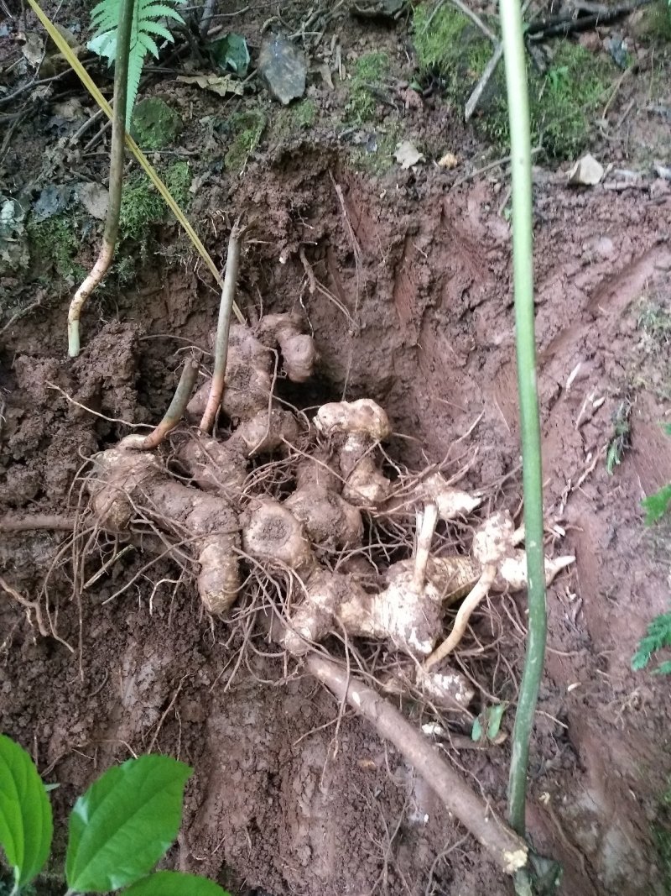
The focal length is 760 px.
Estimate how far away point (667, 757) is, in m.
0.541
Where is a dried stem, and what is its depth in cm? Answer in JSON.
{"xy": [223, 327], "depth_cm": 70.2}
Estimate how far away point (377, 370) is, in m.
0.791
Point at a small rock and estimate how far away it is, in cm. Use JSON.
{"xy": [283, 68], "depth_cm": 73.0}
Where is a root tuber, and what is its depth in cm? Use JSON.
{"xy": [172, 517], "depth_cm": 69.6}
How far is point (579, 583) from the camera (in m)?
0.622
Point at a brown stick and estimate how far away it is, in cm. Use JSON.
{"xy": [426, 764], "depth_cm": 57.3}
